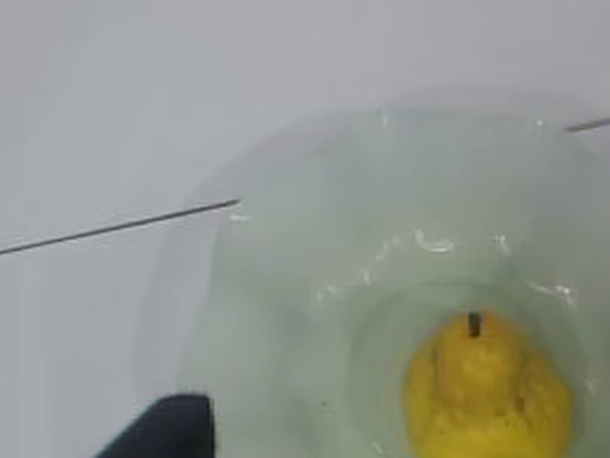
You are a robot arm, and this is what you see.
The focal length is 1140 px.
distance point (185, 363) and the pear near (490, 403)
~0.125m.
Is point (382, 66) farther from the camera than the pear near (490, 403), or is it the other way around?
Point (382, 66).
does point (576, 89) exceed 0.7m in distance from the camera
No.
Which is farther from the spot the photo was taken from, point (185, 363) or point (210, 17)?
Point (210, 17).
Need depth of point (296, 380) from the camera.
~0.509m.
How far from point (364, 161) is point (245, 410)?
~0.120m.
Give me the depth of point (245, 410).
~0.480m.
